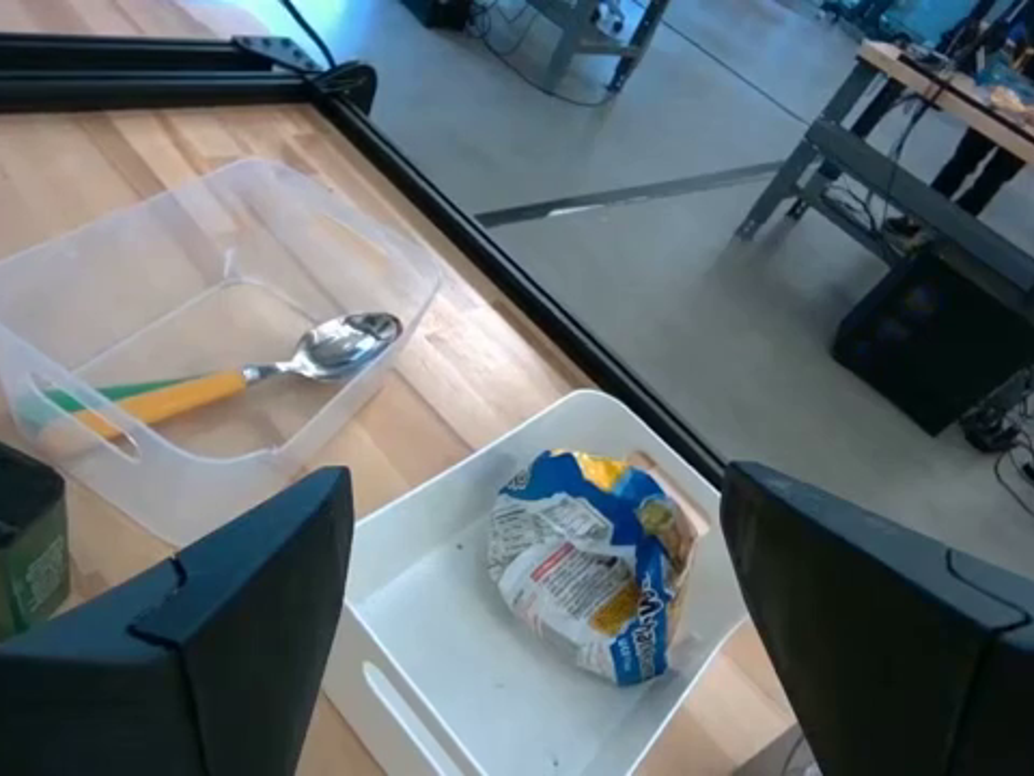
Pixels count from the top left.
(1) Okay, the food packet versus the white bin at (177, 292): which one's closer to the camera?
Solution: the food packet
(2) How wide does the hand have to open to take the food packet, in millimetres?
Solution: 89 millimetres
